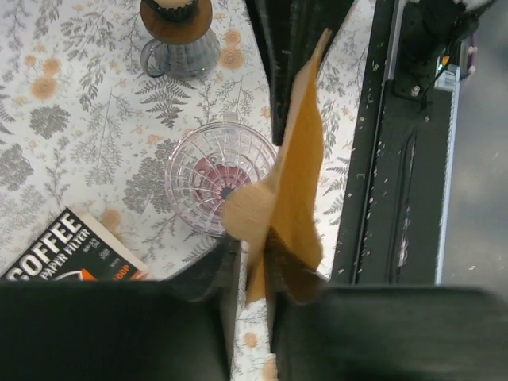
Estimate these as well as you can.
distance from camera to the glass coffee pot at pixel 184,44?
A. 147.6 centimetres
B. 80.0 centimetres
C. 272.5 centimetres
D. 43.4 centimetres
D.
